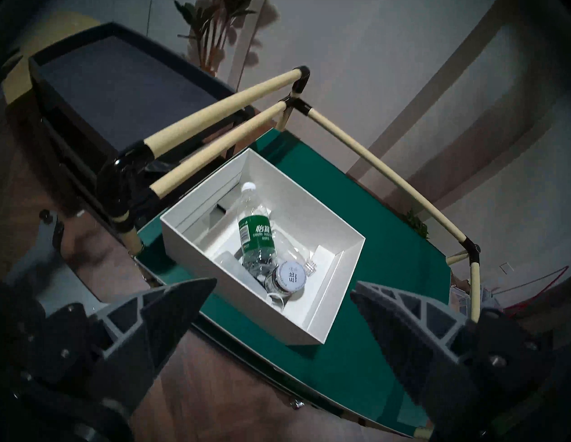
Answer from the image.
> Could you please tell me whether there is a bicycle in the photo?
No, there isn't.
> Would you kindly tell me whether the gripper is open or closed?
The gripper is open.
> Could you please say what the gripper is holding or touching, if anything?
The gripper does not appear to be holding or touching anything.
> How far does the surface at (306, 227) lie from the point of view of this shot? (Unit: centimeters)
48.4 centimetres
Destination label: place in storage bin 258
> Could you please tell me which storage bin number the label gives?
The label gives storage bin number 258.
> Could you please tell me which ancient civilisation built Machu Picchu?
Machu Picchu was built by the Inca civilisation in the fifteenth century.
